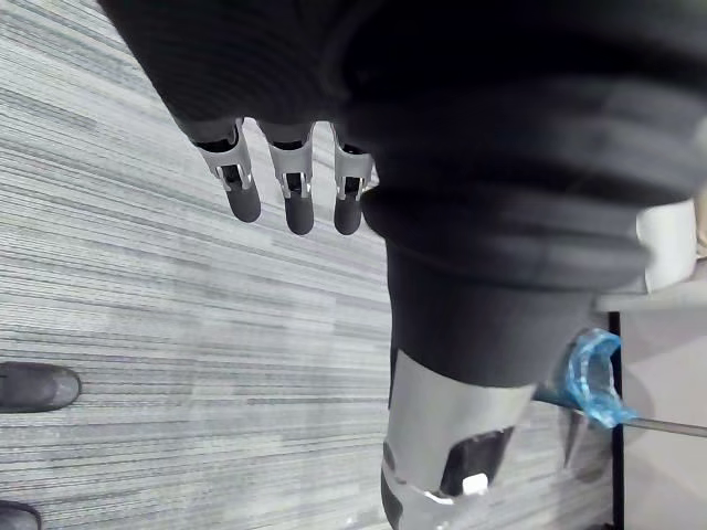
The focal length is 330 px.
### Estimate the camera's range to the surface at (84, 29). (Unit: mm) A rough figure will do. Format: JSON
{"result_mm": 503}

### Please tell me whether the surface at (196, 122) or the surface at (563, 489) is farther from the camera. Format: JSON
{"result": "surface at (563, 489)"}

### What distance separates the surface at (148, 466) from the camera in mm? A rough figure will do. Format: JSON
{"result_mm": 525}

### Quick one: depth of the surface at (497, 497) in mm? A rough figure will do. Format: JSON
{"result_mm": 1063}

### Check if the surface at (45, 437) is closer to camera than the surface at (301, 67). Format: JSON
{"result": false}

### Please give distance of the surface at (497, 497) from the surface at (563, 489). (Unit: mm) A rough figure will do. Format: JSON
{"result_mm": 500}

### Estimate the real-world distance between the surface at (84, 29) and the surface at (196, 122). (Unit: mm) A rough figure will do. Format: JSON
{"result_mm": 659}

